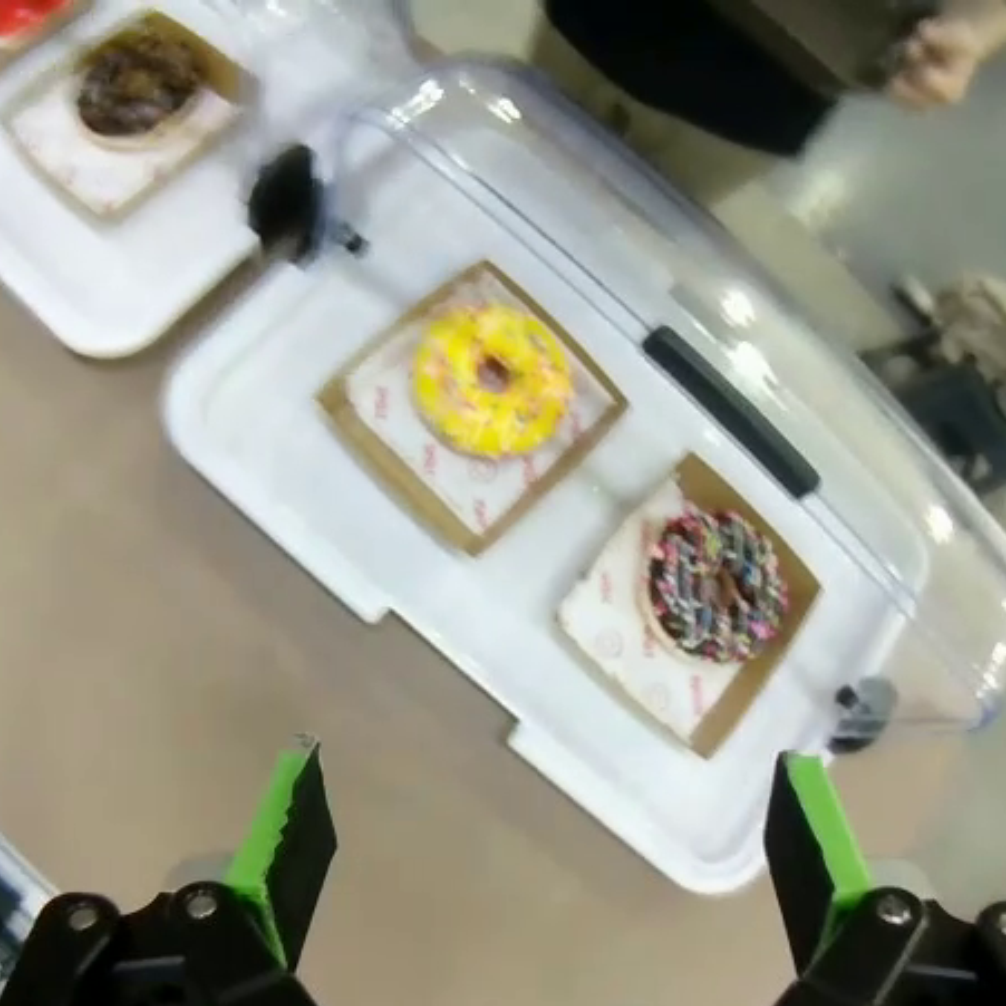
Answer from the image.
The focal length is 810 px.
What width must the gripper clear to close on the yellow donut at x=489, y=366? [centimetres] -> 9.1 cm
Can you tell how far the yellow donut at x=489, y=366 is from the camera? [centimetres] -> 47.6 cm
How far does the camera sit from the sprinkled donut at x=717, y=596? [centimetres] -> 47.5 cm
